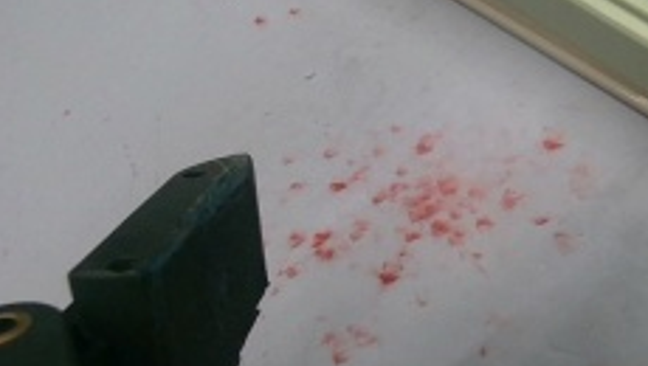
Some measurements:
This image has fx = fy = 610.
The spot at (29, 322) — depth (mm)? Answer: Depth: 78 mm.
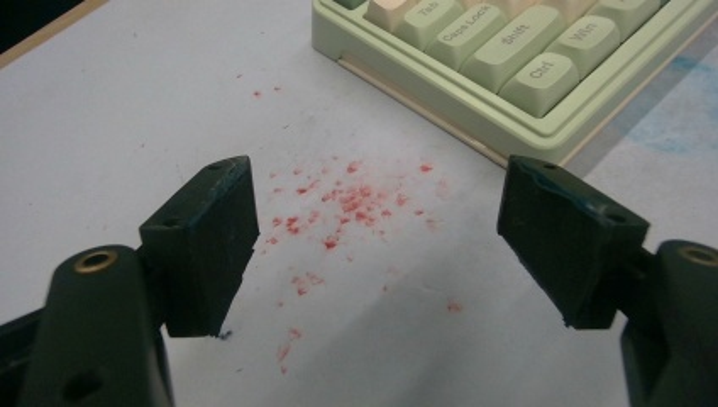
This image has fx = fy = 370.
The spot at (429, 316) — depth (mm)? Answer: Depth: 124 mm.
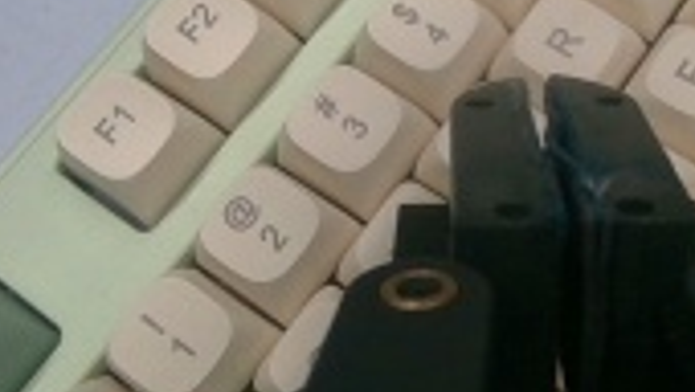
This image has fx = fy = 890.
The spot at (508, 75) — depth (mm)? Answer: Depth: 129 mm.
